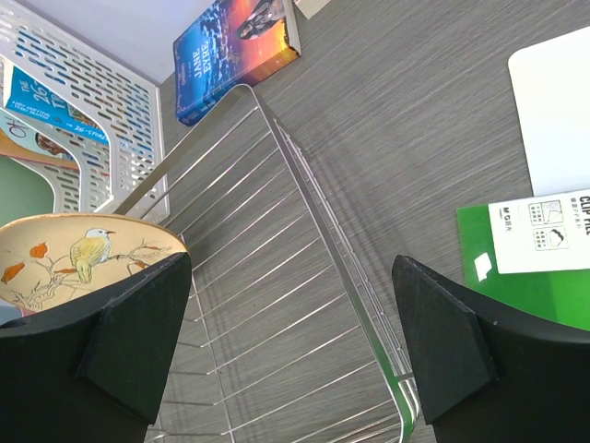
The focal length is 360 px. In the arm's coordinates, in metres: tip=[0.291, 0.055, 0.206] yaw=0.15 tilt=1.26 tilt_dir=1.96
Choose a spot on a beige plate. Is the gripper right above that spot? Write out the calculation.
Beige plate: pixel (58, 257)
Where the gripper would land: (430, 301)
Gap right in the picture: about -0.336 m
Gap up in the picture: about 0.050 m
Picture right, in the arm's axes = (cos(yaw), sin(yaw)) = (cos(0.15), sin(0.15)) = (0.989, 0.149)
Picture up, in the arm's axes = (-sin(yaw), cos(yaw)) = (-0.149, 0.989)
Move = gap right * picture right + gap up * picture up = -0.336 * (0.989, 0.149) + 0.050 * (-0.149, 0.989) = (-0.340, -0.001) m
New position = tip + move = (0.291, 0.055) + (-0.340, -0.001) = (-0.049, 0.054) m
Distance to move = sqrt((-0.340)^2 + (-0.001)^2) = 0.340 m
Lined up (within 0.02 m)? 0.340 >= 0.02, so no
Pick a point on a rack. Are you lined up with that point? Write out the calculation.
Rack: pixel (288, 334)
Where the gripper would land: (430, 301)
Gap right in the picture: about -0.144 m
Gap up in the picture: about -0.026 m
Picture right, in the arm's axes = (cos(yaw), sin(yaw)) = (cos(0.15), sin(0.15)) = (0.989, 0.149)
Picture up, in the arm's axes = (-sin(yaw), cos(yaw)) = (-0.149, 0.989)
Move = gap right * picture right + gap up * picture up = -0.144 * (0.989, 0.149) + (-0.026) * (-0.149, 0.989) = (-0.139, -0.047) m
New position = tip + move = (0.291, 0.055) + (-0.139, -0.047) = (0.152, 0.008) m
Distance to move = sqrt((-0.139)^2 + (-0.047)^2) = 0.147 m
Lined up (within 0.02 m)? 0.147 >= 0.02, so no
